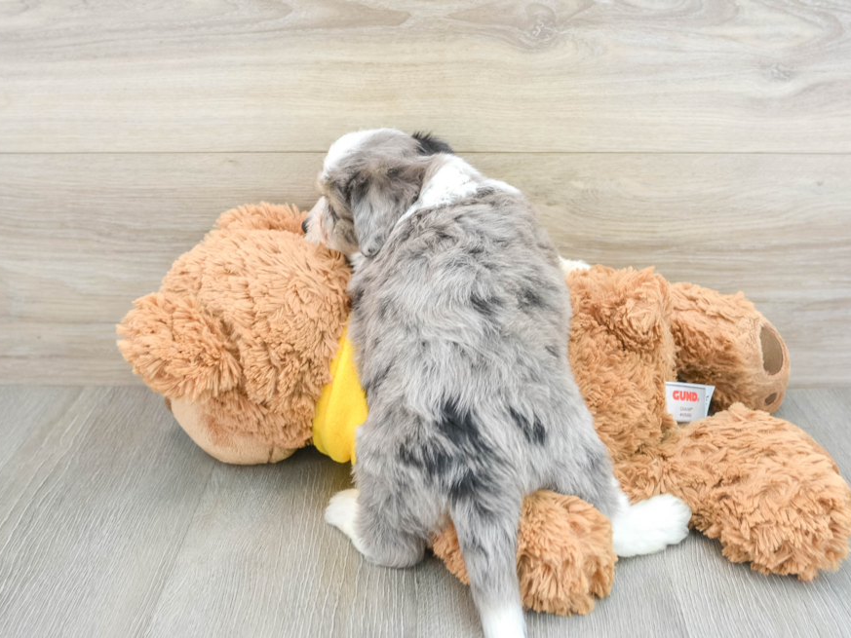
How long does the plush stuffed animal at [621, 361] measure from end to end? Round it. In the real world, the longest dimension of the plush stuffed animal at [621, 361] is about 0.50 metres.
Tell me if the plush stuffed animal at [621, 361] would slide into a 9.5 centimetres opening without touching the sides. nope
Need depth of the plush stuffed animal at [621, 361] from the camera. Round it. Relative to the camera, the plush stuffed animal at [621, 361] sits at a depth of 0.61 metres.
